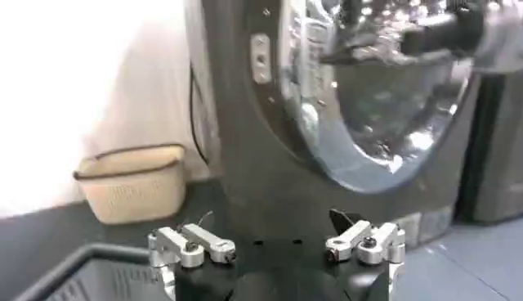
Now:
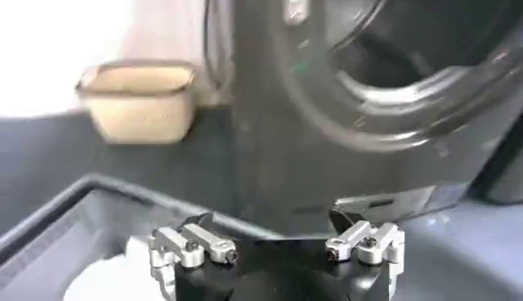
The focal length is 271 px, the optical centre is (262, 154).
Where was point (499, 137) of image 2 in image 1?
[460, 160]
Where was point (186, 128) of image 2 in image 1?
[180, 203]
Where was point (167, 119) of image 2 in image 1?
[161, 193]
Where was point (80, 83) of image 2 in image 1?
[77, 170]
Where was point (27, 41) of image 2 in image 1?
[30, 143]
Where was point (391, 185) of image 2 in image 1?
[378, 217]
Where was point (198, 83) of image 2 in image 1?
[188, 160]
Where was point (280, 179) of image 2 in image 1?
[273, 223]
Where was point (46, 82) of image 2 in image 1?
[43, 177]
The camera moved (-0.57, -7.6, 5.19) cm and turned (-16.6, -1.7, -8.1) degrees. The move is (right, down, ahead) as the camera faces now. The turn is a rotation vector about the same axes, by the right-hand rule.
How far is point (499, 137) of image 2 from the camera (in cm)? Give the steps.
Match in image 1: (460, 160)
Lens distortion: small
Corrected for the turn = (460, 160) rotated by (16.6, 1.7, 8.1) degrees = (480, 110)
Disparity in y = 110 − 137 = -27 px
Pixels from centre = 110 − 154 = -44 px
Depth = (focal length × move down − pixels from centre × move ahead) ÷ disparity = (271 × (-7.6) − (-44) × 5.19) ÷ (-27) = (-2059.6 − (-228.36)) ÷ (-27) = -1831.24 ÷ (-27) = 67.8 cm
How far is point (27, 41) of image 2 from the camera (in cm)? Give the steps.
Match in image 1: (30, 143)
Lens distortion: small
Corrected for the turn = (30, 143) rotated by (16.6, 1.7, 8.1) degrees = (37, 28)
Disparity in y = 28 − 41 = -13 px
Pixels from centre = 28 − 154 = -126 px
Depth = (focal length × move down − pixels from centre × move ahead) ÷ disparity = (271 × (-7.6) − (-126) × 5.19) ÷ (-13) = (-2059.6 − (-653.94)) ÷ (-13) = -1405.66 ÷ (-13) = 108.1 cm
